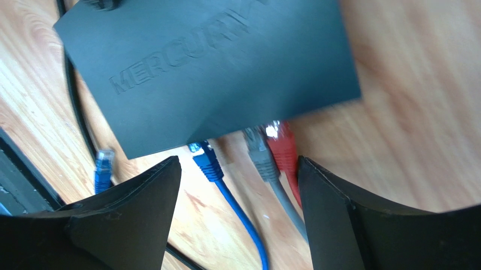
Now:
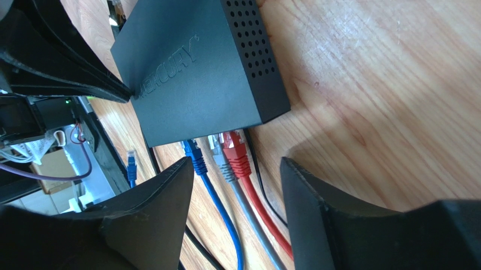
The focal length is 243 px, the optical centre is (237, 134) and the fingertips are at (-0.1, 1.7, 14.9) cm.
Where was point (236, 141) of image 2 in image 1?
[286, 131]
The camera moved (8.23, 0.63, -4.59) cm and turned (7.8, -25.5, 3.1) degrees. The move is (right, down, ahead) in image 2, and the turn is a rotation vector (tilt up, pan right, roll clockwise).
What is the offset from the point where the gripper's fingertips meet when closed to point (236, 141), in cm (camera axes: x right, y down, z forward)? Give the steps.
In image 1: (286, 131)
Lens distortion: small
With the camera's turn undone = (286, 131) rotated by (-7.8, 25.5, -3.1) degrees = (421, 161)
Disparity in x = 421 − 236 = 185 px
Pixels from centre = 421 − 237 = 184 px
Depth = (focal length × move right − pixels from centre × move ahead) ÷ disparity = (243 × 8.23 − 184 × (-4.59)) ÷ 185 = (1999.89 − (-844.56)) ÷ 185 = 2844.45 ÷ 185 = 15.4 cm
Right of the camera = (x − centre x) × depth ÷ focal length = (236 − 237) × 15.4 ÷ 243 = -0.1 cm
Down from the camera = (y − centre y) × depth ÷ focal length = (141 − 134) × 15.4 ÷ 243 = 0.4 cm
Offset = (right, down, depth) − fingertips = (-0.1, 0.4, 15.4) − (-0.1, 1.7, 14.9) = (0.0, -1.3, 0.5) cm
Is that point where the fingertips would close? maybe
